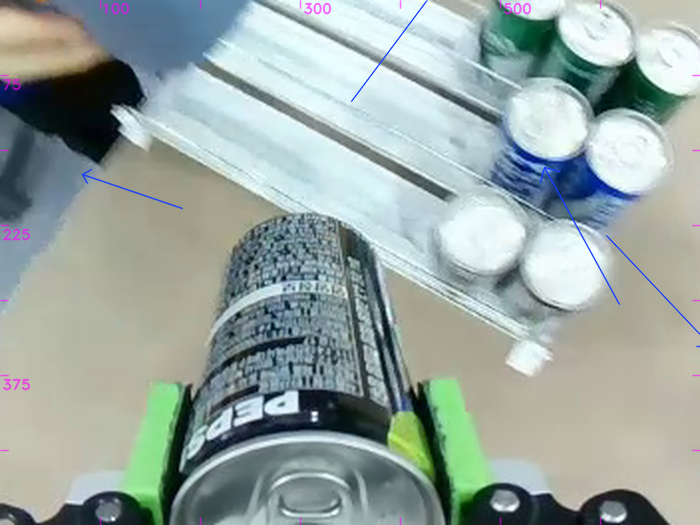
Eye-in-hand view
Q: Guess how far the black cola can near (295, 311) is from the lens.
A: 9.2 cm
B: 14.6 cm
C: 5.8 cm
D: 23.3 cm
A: B
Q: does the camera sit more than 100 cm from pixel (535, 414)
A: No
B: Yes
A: A
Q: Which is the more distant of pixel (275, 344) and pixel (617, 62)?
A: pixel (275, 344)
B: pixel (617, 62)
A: B
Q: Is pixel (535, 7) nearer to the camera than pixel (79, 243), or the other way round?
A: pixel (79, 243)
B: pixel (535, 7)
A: B
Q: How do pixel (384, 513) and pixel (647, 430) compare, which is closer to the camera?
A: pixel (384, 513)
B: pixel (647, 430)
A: A
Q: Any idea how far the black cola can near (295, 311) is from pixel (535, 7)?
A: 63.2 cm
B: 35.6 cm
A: B
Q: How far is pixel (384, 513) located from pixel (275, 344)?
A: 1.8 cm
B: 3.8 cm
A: B
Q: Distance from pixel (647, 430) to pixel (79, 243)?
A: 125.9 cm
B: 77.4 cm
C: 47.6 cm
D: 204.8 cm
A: C
